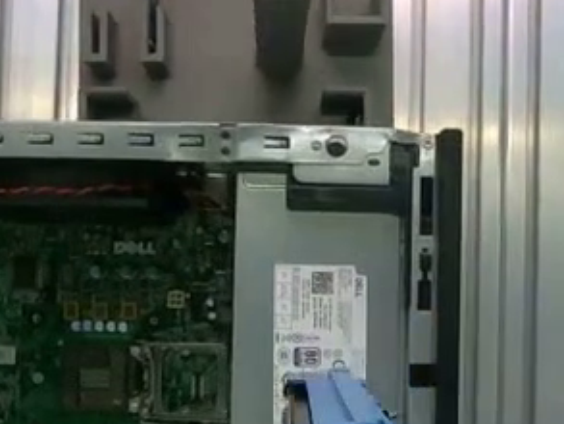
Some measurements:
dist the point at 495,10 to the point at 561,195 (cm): 13.4
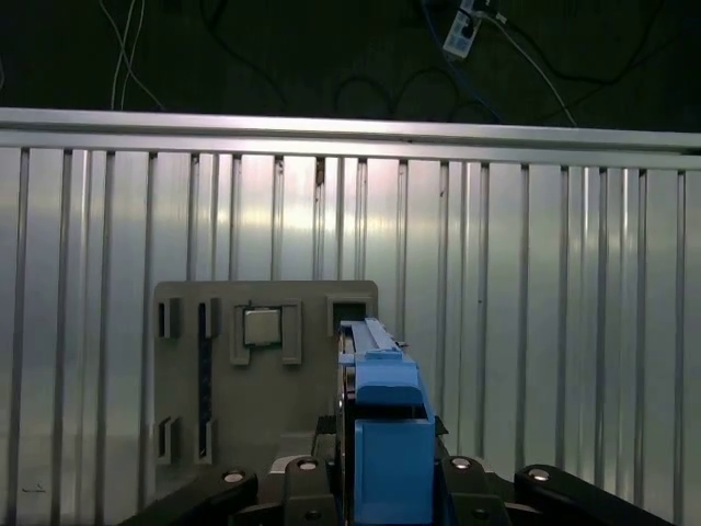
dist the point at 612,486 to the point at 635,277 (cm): 20.5
